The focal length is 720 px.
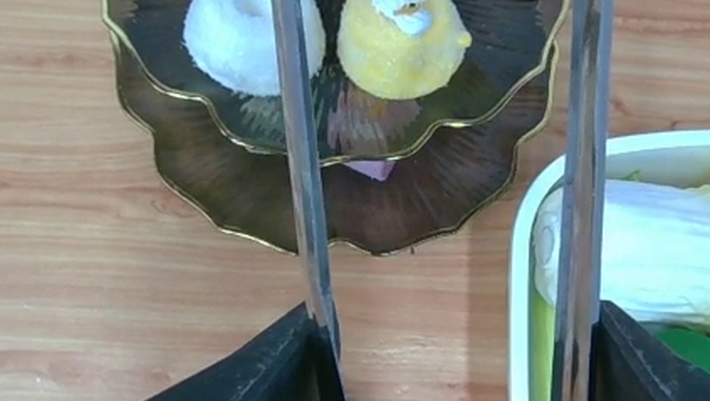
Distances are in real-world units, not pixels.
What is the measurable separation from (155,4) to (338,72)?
0.078 meters

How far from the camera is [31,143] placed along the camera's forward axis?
0.441 meters

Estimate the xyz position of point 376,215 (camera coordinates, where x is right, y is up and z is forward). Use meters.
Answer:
(0.014, -0.009, 0.410)

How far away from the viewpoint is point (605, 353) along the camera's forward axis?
0.108m

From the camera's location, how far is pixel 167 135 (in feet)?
1.344

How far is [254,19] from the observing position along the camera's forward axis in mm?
296

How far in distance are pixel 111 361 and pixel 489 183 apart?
0.232 m

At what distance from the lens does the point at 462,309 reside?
1.394 ft

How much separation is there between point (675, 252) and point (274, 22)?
216mm

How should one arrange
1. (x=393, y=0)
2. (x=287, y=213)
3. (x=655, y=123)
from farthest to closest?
(x=655, y=123) > (x=287, y=213) > (x=393, y=0)

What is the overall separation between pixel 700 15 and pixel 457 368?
0.291 metres

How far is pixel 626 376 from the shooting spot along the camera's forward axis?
0.312ft

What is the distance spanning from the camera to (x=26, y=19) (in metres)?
0.456

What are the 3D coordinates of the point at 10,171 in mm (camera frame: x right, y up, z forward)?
(-192, 15, 438)

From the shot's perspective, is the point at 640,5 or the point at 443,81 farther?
the point at 640,5

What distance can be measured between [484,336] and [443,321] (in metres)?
0.026

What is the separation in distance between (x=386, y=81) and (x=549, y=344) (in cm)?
17.9

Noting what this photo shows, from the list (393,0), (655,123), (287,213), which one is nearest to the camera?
(393,0)

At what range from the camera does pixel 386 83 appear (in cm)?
30.6

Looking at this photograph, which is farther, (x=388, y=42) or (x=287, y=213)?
(x=287, y=213)

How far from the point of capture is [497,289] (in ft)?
1.404

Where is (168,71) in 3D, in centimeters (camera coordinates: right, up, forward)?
(-7.3, 5.1, 30.4)

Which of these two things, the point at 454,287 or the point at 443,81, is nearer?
the point at 443,81
